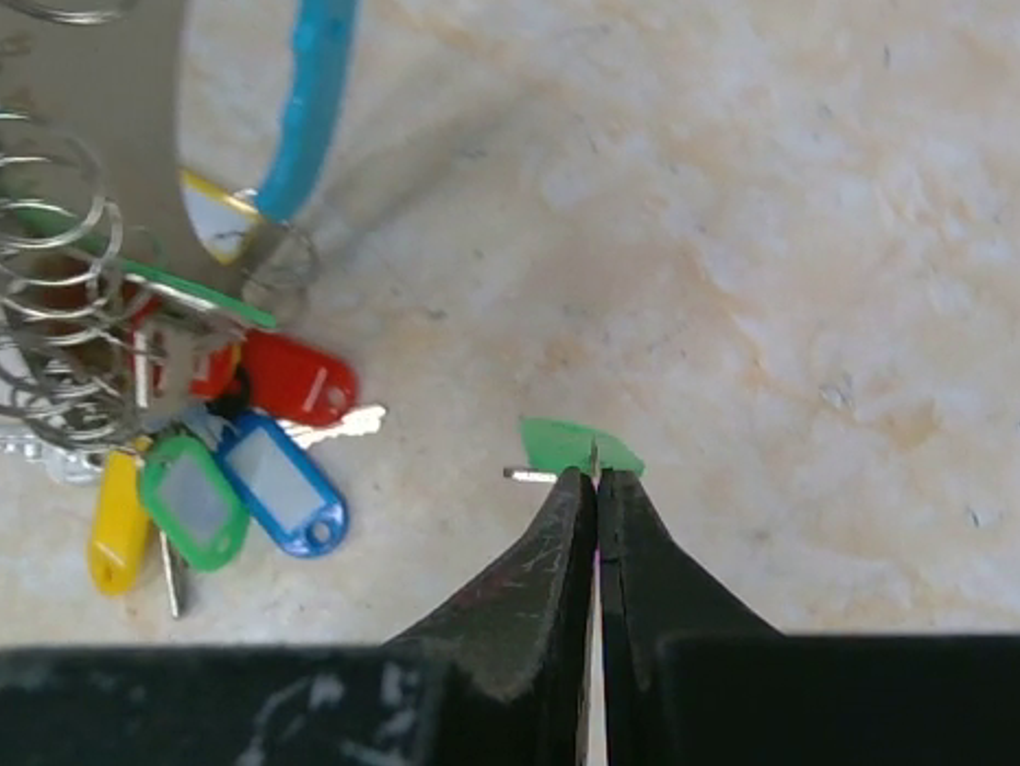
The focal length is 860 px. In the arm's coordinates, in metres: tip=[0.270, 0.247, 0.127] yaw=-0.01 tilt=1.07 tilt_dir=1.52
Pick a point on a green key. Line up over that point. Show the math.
Green key: at (576, 443)
Where the gripper would land: (577, 510)
Offset right in the image ~ 0.000 m
Offset up in the image ~ 0.020 m
Image right, in the arm's axes = (cos(yaw), sin(yaw)) = (cos(-0.01), sin(-0.01)) = (1.000, -0.010)
Image up, in the arm's axes = (-sin(yaw), cos(yaw)) = (0.010, 1.000)
Move = offset right * image right + offset up * image up = 0.000 * (1.000, -0.010) + 0.020 * (0.010, 1.000) = (0.000, 0.020) m
New position = tip + move = (0.270, 0.247) + (0.000, 0.020) = (0.270, 0.267) m
Length of the move = sqrt(0.000**2 + 0.020**2) = 0.02000 m
Lined up already (within 0.02 m)? 0.02000 >= 0.02, so no
